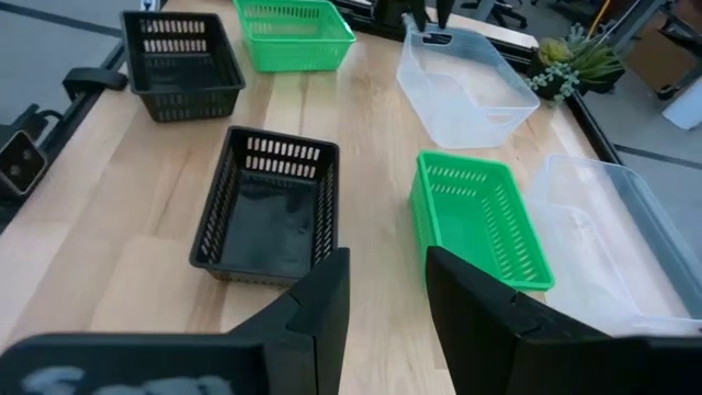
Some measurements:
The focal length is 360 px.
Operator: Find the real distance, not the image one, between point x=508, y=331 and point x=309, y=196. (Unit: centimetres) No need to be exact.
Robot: 33 centimetres
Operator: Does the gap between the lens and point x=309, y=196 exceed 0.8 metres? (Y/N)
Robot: N
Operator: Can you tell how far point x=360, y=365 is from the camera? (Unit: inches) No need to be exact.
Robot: 12 inches
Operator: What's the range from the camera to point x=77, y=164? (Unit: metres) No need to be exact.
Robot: 0.34 metres
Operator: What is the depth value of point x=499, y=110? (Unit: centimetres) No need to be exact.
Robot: 45 centimetres
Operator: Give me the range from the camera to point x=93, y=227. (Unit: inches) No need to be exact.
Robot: 12 inches
